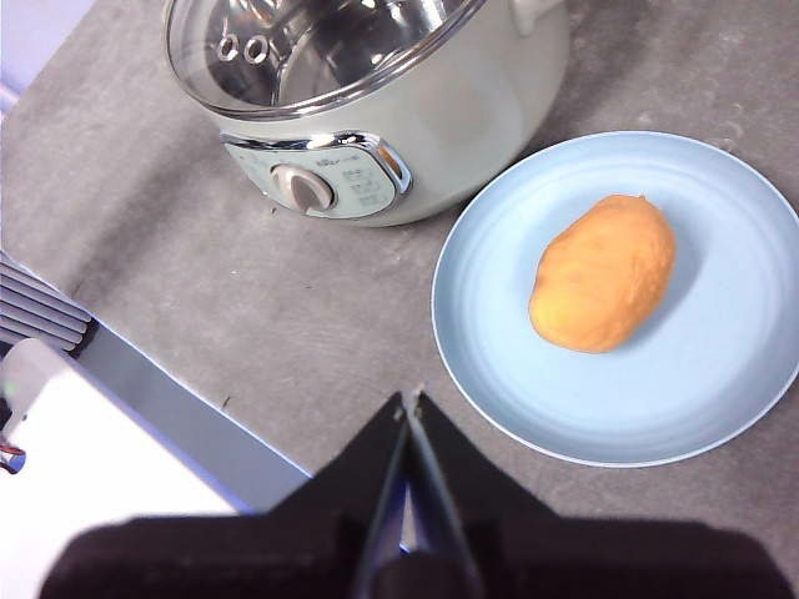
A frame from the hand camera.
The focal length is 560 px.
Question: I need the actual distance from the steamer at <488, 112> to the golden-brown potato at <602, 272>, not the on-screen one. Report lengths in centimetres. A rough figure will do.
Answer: roughly 12 cm

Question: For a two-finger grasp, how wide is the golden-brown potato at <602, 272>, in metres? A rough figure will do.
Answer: My estimate is 0.06 m.

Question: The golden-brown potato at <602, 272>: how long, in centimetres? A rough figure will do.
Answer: About 9 cm, I think.

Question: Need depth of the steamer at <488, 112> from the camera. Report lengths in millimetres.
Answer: Around 326 mm.

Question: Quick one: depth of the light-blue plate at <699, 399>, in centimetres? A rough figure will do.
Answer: Somewhere near 29 cm.

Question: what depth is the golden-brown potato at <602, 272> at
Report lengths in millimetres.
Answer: Estimated at 280 mm.

